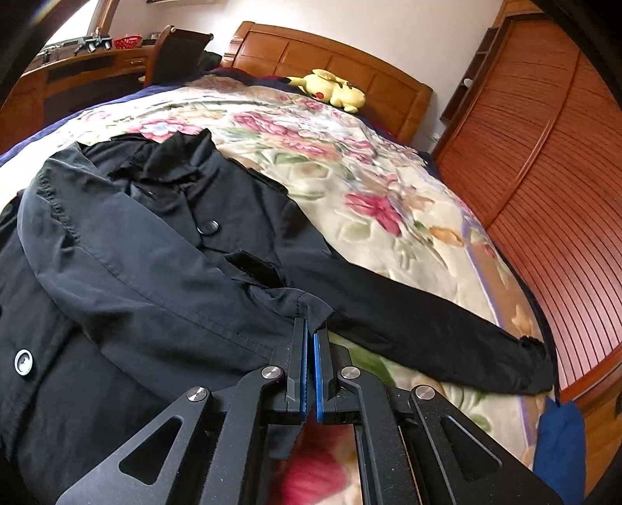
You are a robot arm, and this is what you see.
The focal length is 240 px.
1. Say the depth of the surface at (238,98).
0.832m, roughly.
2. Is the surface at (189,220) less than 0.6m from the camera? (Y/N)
Y
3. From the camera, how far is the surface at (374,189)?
0.554m or so.
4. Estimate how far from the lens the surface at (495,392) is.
It's 0.222m away.
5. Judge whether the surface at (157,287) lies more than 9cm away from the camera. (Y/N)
Y
